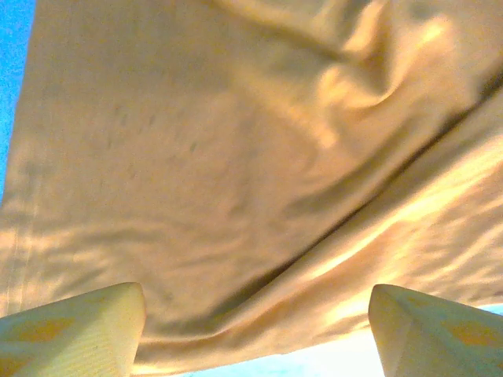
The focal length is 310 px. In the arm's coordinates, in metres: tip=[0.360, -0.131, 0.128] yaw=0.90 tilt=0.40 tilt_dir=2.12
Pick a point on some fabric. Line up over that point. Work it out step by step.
Fabric: pixel (259, 160)
Where the gripper would land: (232, 223)
Offset right in the image ≈ 0.018 m
Offset up in the image ≈ 0.041 m
Image right, in the arm's axes = (cos(yaw), sin(yaw)) = (cos(0.90), sin(0.90)) = (0.622, 0.783)
Image up, in the arm's axes = (-sin(yaw), cos(yaw)) = (-0.783, 0.622)
Move = offset right · image right + offset up · image up = 0.018 · (0.622, 0.783) + 0.041 · (-0.783, 0.622) = (-0.021, 0.040) m
New position = tip + move = (0.360, -0.131) + (-0.021, 0.040) = (0.339, -0.091) m
Distance to move = √((-0.021)² + 0.040²) = 0.045 m
Already lined up (within 0.02 m)? 0.045 ≥ 0.02, so no
